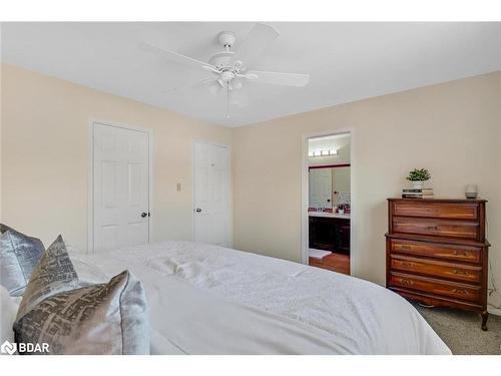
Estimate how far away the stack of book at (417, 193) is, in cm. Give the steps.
Edges: (401, 193), (433, 193)
Actual size ≈ 32.6 cm
Apparent size = 433 - 401 = 32 px
Focal length ≈ 260 px
Distance = focal length · actual size / apparent size = 260 · 32.6 / 32 = 264.9 cm
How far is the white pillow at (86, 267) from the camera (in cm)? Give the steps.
Edges: (66, 244), (106, 282)
Actual size ≈ 32.3 cm
Apparent size = √((106 - 66)² + (282 - 244)²) = 55 px
Distance = focal length · actual size / apparent size = 260 · 32.3 / 55 = 152.7 cm
